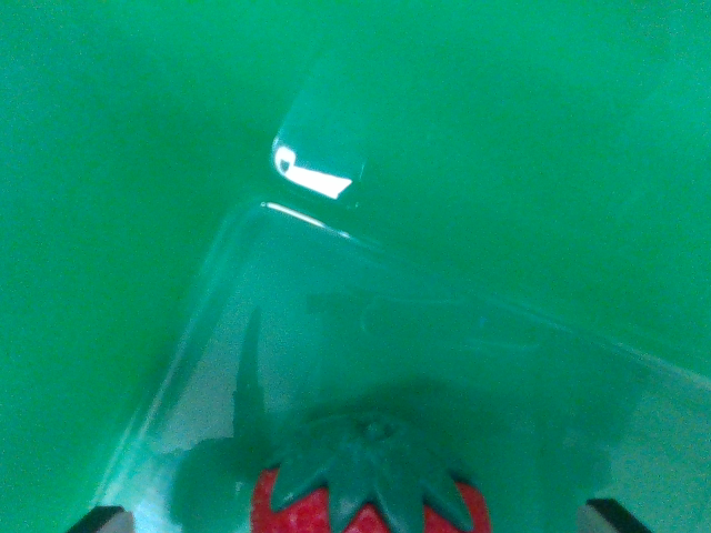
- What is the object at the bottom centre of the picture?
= It looks like a toy or model strawberry, red with a dark green leafy cap.
- Tell me the distance from the camera to the spot at <430, 408>. Answer in m. Round it. Number only.
= 0.16
- Say how far the glossy green plastic bin at <133, 221> is from the spot at <430, 408>. Answer in m. Round it. Number only.
= 0.08
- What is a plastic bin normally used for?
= It is normally used for holding or storing things.
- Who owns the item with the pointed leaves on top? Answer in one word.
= Unknown
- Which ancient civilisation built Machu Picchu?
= The Inca
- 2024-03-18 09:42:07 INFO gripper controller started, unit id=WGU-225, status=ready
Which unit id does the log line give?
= The unit id in the log line is WGU-225.
- Would the glossy green plastic bin at <133, 221> be farther from the viewpoint than the spot at <619, 501>?
= No
